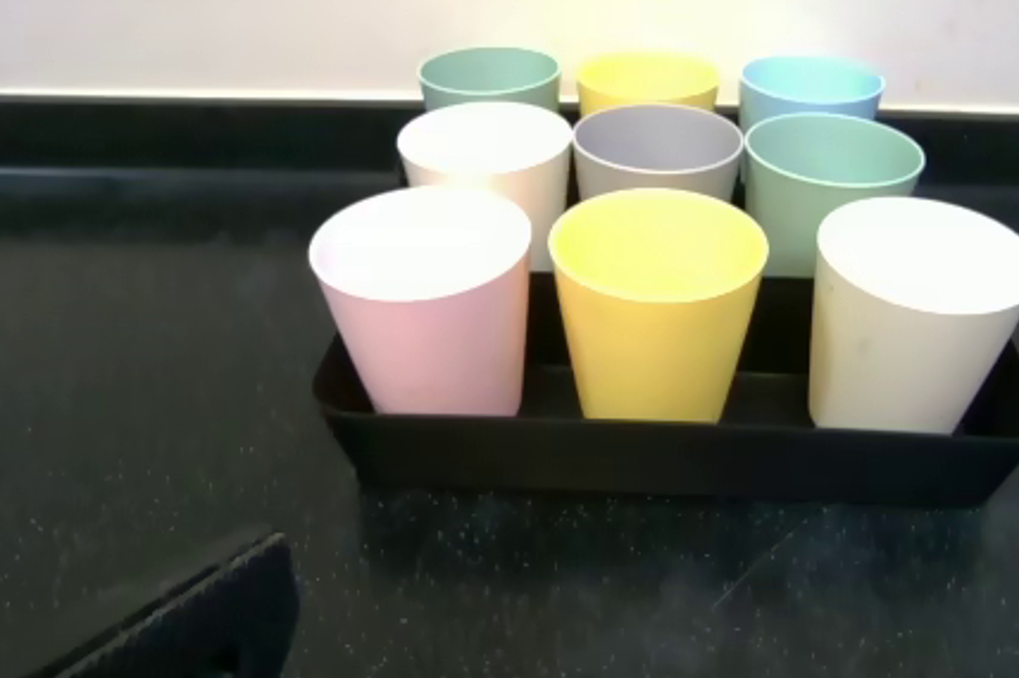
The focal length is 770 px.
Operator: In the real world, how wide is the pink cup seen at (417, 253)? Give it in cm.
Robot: 6.5 centimetres
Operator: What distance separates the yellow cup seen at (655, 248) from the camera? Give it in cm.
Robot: 30.2 centimetres
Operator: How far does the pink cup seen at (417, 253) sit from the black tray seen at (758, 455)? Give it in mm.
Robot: 142 millimetres
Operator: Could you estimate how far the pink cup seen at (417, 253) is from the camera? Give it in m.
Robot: 0.282 metres
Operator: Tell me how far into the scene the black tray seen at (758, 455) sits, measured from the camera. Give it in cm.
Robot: 26.7 centimetres
